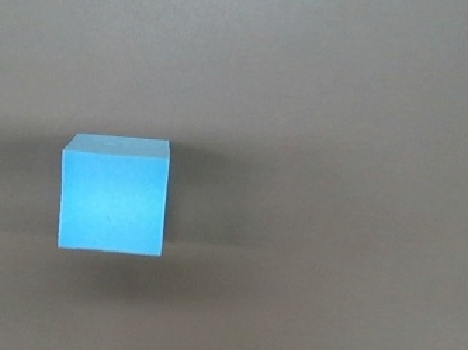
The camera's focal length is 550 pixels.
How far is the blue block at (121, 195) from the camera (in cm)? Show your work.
Real span: about 6.0 cm
Endpoints: (61, 190), (167, 199)
Span in pixels = sqrt((167 - 61)^2 + (199 - 190)^2) = 106 px
Distance from the camera = focal length * real span / span in pixels = 550 * 6.0 / 106 = 31.1 cm
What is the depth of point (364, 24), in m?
0.347
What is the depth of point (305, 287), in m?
0.402
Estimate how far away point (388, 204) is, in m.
0.384
